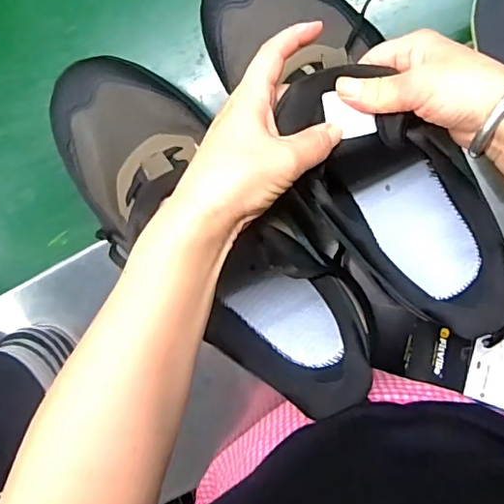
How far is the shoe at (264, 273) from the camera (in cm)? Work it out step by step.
Edge pixels: (63, 70), (346, 410)
Physical span across the view ≈ 32.6 cm
Span in pixels = sqrt((346 - 63)^2 + (410 - 70)^2) = 442 px
Focal length ≈ 540 px
Depth = focal length * physical span / span in pixels = 540 * 32.6 / 442 = 39.8 cm
